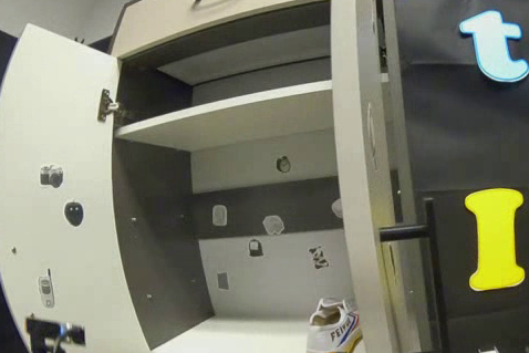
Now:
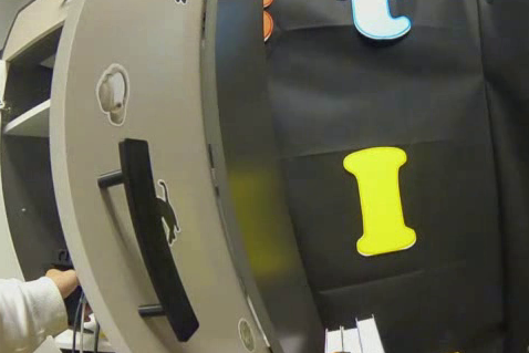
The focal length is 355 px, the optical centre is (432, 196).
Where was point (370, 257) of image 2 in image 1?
[480, 292]
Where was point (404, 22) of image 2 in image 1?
[523, 65]
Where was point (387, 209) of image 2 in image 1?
[501, 248]
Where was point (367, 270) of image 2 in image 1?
[477, 304]
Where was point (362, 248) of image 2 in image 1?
[474, 283]
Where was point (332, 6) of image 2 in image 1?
[454, 43]
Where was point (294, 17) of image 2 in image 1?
[418, 51]
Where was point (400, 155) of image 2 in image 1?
[517, 197]
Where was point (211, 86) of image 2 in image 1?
[398, 127]
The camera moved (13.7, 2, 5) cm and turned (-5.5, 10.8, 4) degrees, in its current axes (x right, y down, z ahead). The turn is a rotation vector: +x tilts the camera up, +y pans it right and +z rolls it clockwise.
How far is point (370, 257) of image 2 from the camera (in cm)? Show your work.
In image 1: (480, 292)
Lens distortion: too large to triangulate
Depth ≈ 98.3 cm
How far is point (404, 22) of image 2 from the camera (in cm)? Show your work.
In image 1: (523, 65)
Lens distortion: too large to triangulate
Depth ≈ 93.8 cm
